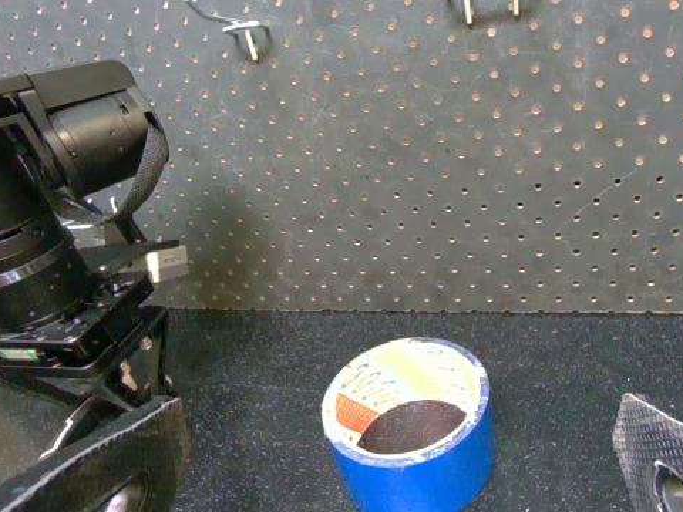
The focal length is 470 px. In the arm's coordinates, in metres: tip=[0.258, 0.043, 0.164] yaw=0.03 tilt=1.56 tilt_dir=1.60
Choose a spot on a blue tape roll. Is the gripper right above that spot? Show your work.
Blue tape roll: pixel (430, 478)
Where the gripper would land: below the picture
Gap right in the picture ≈ -0.007 m
Gap up in the picture ≈ 0.070 m
Picture right, in the arm's axes = (cos(yaw), sin(yaw)) = (cos(0.03), sin(0.03)) = (1.000, 0.030)
Picture up, in the arm's axes = (-sin(yaw), cos(yaw)) = (-0.030, 1.000)
Move = gap right × picture right + gap up × picture up = -0.007 × (1.000, 0.030) + 0.070 × (-0.030, 1.000) = (-0.009, 0.070) m
Target = tip + move = (0.258, 0.043) + (-0.009, 0.070) = (0.249, 0.113) m
Length of the move = √((-0.009)² + 0.070²) = 0.071 m
Lined up (within 0.02 m)? 0.071 ≥ 0.02, so no
